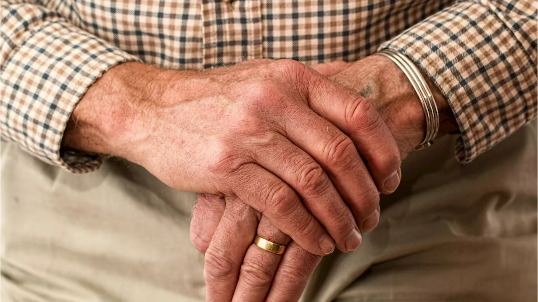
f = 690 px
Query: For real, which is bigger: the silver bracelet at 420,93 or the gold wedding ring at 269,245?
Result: The silver bracelet.
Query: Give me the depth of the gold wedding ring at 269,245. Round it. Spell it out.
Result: Eighteen inches.
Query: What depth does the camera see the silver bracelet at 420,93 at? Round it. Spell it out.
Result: Nineteen inches.
